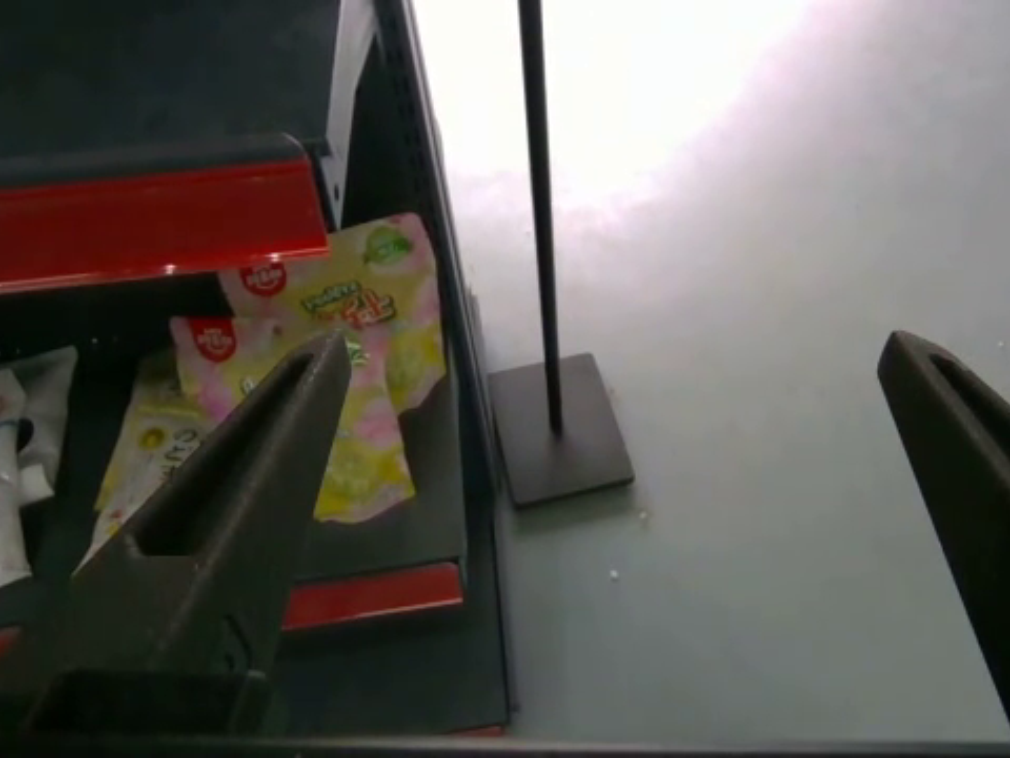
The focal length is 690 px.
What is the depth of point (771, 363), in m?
1.254
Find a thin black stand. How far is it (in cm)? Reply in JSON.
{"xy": [567, 460], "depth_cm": 114.2}
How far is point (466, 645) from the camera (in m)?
0.903
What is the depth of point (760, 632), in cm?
100.5
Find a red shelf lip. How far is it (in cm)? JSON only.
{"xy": [219, 217], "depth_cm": 26.8}
